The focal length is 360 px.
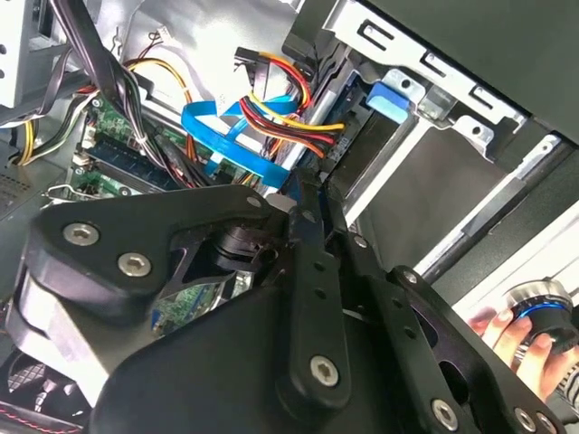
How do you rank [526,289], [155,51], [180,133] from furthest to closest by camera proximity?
[526,289]
[180,133]
[155,51]

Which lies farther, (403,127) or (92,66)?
(92,66)

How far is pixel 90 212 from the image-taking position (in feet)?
0.247

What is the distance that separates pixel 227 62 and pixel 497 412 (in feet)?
0.922

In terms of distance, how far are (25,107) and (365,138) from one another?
7.85 inches

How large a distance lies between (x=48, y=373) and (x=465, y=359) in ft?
1.215

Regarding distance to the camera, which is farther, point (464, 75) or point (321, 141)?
point (321, 141)

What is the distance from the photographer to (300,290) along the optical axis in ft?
0.261

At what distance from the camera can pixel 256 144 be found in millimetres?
317

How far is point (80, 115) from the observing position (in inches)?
12.00

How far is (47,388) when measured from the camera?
1.049ft

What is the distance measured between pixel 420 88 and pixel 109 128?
266 mm

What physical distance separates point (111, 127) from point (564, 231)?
0.438 meters

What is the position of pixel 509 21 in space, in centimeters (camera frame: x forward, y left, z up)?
(11.1, -6.9, 6.1)

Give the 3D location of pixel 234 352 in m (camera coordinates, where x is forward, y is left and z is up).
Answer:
(0.067, 0.010, -0.026)

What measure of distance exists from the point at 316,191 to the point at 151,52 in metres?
0.220

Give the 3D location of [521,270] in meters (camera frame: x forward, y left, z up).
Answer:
(0.381, -0.251, -0.059)

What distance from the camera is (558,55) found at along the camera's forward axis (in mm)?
115

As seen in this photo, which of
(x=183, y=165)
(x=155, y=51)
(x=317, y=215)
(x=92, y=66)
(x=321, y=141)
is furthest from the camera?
(x=155, y=51)

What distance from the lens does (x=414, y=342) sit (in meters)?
0.081

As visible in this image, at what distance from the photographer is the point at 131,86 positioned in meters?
0.226

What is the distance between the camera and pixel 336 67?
0.605 ft
